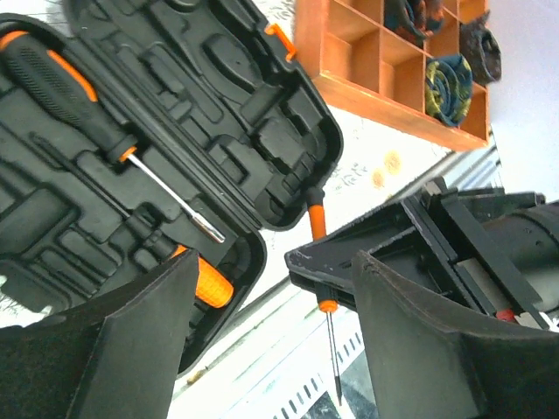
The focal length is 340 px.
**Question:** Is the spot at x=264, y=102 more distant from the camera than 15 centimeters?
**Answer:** Yes

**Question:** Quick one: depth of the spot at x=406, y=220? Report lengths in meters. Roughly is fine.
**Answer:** 0.20 meters

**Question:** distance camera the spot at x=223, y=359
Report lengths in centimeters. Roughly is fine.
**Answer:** 31 centimeters

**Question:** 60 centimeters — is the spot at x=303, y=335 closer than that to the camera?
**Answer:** Yes

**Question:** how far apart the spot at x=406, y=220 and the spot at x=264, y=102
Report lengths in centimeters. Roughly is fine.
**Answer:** 20 centimeters

